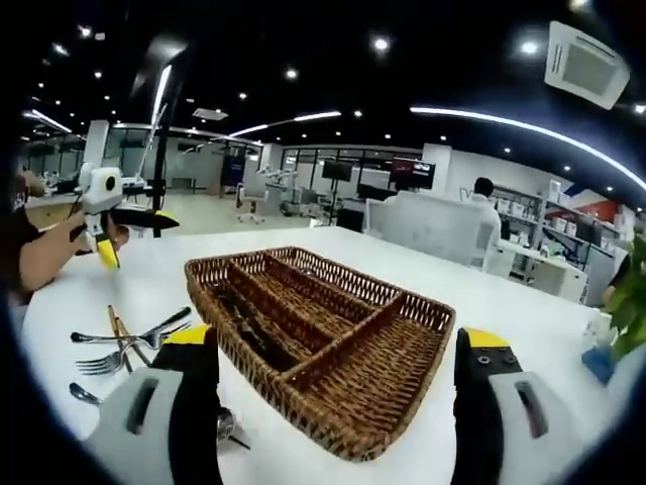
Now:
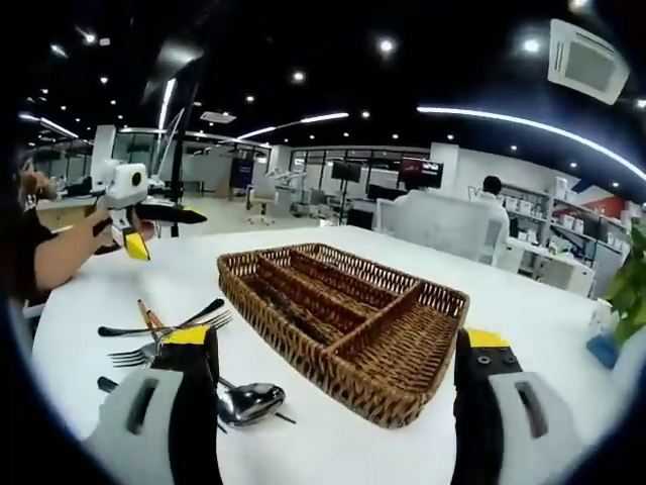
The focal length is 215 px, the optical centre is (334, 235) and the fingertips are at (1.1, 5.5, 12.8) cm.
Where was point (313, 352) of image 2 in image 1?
[266, 377]
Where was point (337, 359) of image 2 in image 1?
[290, 389]
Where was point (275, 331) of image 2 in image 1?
[232, 348]
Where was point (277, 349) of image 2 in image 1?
[236, 365]
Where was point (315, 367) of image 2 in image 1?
[271, 391]
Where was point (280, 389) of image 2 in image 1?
[230, 414]
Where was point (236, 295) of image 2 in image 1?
[200, 305]
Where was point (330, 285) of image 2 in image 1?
[303, 294]
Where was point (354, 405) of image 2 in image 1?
[313, 435]
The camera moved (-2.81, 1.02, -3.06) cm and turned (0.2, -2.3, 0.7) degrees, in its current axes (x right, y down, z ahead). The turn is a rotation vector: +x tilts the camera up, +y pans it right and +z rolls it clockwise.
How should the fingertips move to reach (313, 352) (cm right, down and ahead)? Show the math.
Match in image 1: (266, 377)
Lens distortion: too large to triangulate
Depth: about 17.0 cm
Right of the camera: about -1.9 cm
Down from the camera: about 10.3 cm
From the fingertips = (right, down, depth) - fingertips = (-1.9, 10.3, 17.0) - (1.1, 5.5, 12.8) = (-3.0, 4.8, 4.2) cm
Between the fingers? no
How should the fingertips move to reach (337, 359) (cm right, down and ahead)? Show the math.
Match in image 1: (290, 389)
Lens distortion: too large to triangulate
Depth: about 15.3 cm
Right of the camera: about 0.3 cm
Down from the camera: about 10.0 cm
From the fingertips = (right, down, depth) - fingertips = (0.3, 10.0, 15.3) - (1.1, 5.5, 12.8) = (-0.8, 4.5, 2.5) cm
Between the fingers? no
